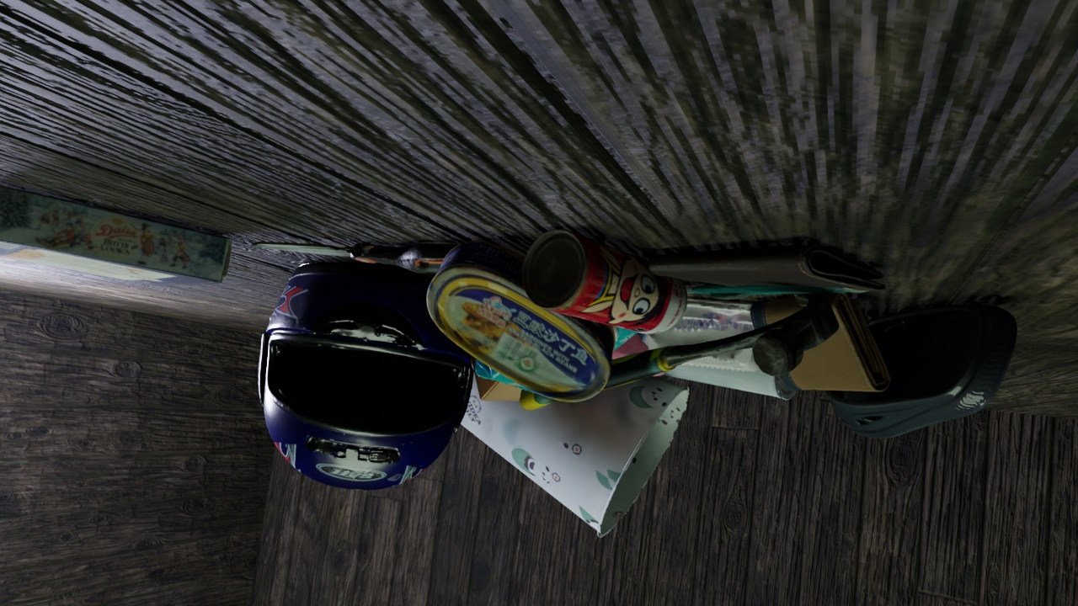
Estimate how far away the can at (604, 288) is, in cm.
54.2
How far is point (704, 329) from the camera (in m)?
0.774
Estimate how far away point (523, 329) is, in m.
0.545
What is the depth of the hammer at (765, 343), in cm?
66.1
